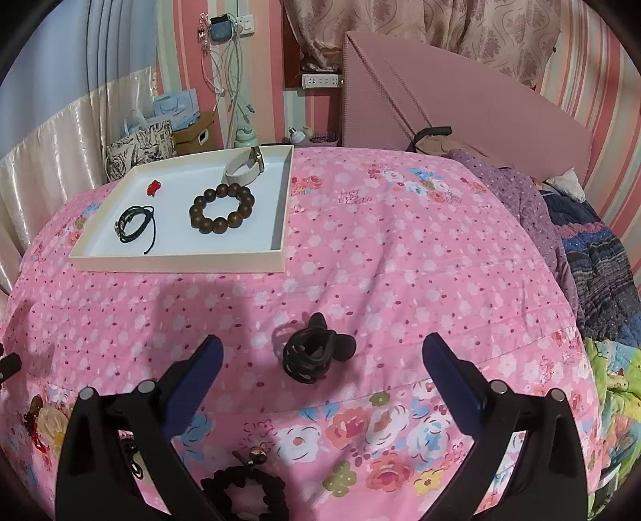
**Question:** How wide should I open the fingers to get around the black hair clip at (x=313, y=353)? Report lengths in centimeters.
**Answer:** 4 cm.

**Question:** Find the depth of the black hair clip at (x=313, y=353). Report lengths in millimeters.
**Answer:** 176 mm.

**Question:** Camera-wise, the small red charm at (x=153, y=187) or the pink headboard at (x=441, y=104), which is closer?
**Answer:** The small red charm.

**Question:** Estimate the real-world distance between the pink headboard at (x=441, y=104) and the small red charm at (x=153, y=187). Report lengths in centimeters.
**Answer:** 106 cm.

